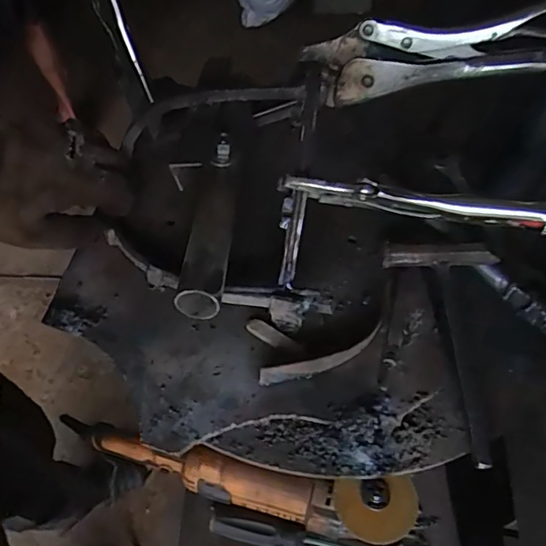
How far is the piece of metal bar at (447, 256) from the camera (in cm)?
42.6
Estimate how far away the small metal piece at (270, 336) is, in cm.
38.3
